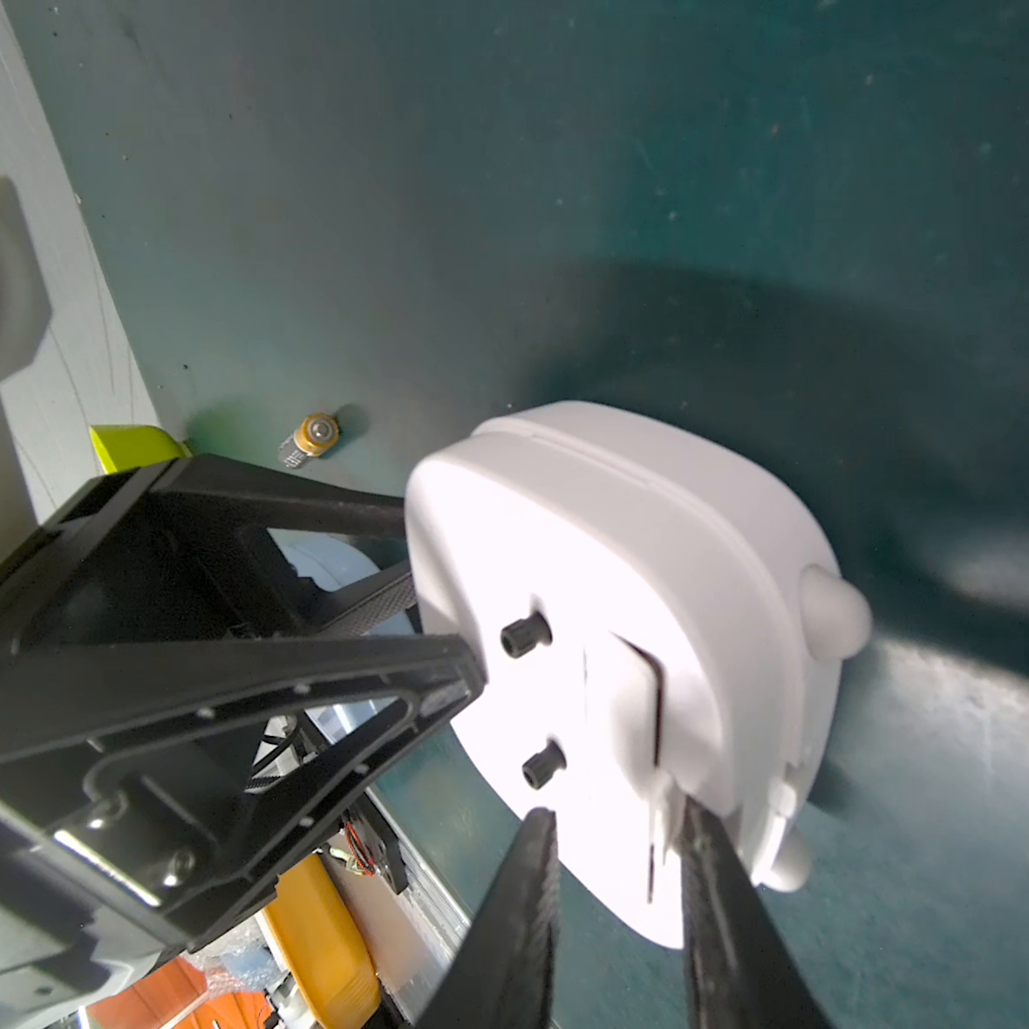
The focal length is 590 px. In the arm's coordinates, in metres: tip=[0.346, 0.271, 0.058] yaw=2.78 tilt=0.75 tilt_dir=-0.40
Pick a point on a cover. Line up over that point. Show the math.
Cover: pixel (624, 707)
Spot straight below the gripper: (656, 796)
Offset right in the image ≈ -0.007 m
Offset up in the image ≈ 0.015 m
Image right, in the arm's axes = (cos(yaw), sin(yaw)) = (cos(2.78), sin(2.78)) = (-0.935, 0.354)
Image up, in the arm's axes = (-sin(yaw), cos(yaw)) = (-0.354, -0.935)
Move = offset right * image right + offset up * image up = -0.007 * (-0.935, 0.354) + 0.015 * (-0.354, -0.935) = (0.001, -0.017) m
New position = tip + move = (0.346, 0.271) + (0.001, -0.017) = (0.347, 0.254) m
Length of the move = sqrt(0.001^2 + (-0.017)^2) = 0.017 m
Lined up before the move (within 0.02 m)? 0.017 < 0.02, so yes
